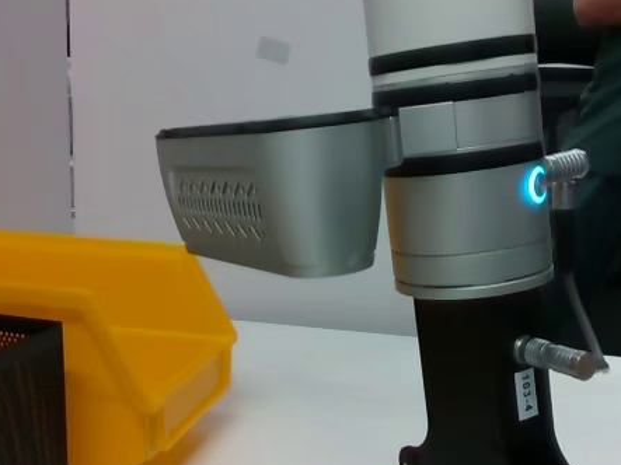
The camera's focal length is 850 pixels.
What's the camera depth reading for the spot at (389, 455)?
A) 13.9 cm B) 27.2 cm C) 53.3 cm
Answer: C
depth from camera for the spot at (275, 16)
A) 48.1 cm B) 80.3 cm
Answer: B
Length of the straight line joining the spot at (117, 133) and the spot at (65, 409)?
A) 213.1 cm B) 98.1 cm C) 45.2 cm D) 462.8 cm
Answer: C
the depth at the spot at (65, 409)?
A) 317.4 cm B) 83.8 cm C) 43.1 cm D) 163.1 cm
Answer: C
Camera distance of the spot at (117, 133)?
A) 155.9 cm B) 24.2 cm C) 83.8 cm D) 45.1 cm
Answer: C
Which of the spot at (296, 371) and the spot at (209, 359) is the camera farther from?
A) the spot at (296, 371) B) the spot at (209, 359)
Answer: A
